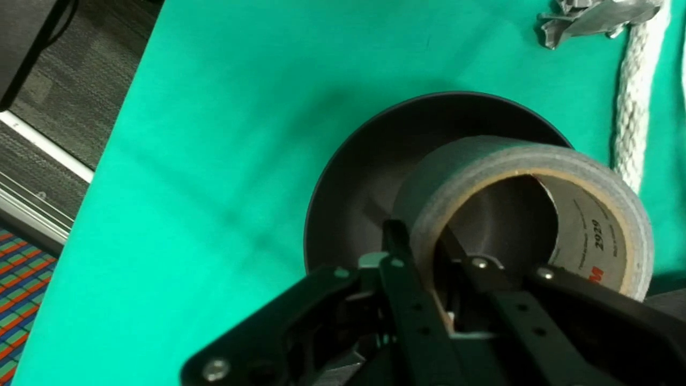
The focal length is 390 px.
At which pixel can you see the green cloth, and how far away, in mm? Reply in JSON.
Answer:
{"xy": [214, 160], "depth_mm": 283}

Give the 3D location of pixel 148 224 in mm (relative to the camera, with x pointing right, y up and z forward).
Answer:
(-148, -23, 297)

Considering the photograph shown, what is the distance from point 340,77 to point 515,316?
0.210 m

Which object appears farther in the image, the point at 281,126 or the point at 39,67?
the point at 39,67

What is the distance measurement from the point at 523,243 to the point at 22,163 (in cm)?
155.8

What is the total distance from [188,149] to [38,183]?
1.365 meters

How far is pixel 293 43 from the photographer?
0.862 ft

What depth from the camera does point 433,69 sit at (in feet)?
0.874

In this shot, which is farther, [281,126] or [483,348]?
[281,126]

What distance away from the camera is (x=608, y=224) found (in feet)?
0.526

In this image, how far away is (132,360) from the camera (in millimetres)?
330

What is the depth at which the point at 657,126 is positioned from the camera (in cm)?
27.2

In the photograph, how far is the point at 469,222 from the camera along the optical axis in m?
0.283

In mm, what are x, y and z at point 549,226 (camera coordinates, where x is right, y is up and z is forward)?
(133, -20, 254)

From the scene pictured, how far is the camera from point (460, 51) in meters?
0.263

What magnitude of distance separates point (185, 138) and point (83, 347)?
7.96 inches

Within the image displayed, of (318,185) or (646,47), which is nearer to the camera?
(318,185)

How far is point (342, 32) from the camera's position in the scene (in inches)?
10.28
